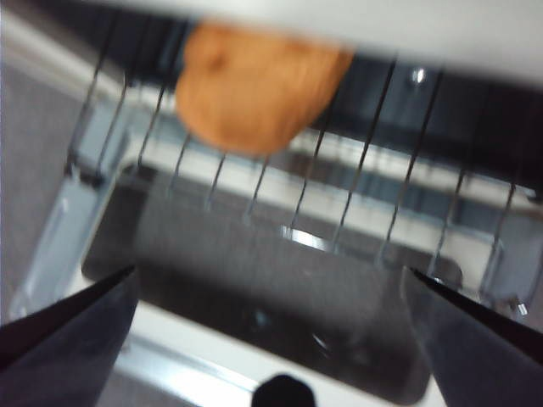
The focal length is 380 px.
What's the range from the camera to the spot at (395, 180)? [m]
0.24
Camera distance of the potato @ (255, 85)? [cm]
14
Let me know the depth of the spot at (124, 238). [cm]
29
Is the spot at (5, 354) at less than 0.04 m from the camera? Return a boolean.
False
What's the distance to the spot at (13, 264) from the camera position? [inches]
12
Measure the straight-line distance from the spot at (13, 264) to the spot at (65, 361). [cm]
27
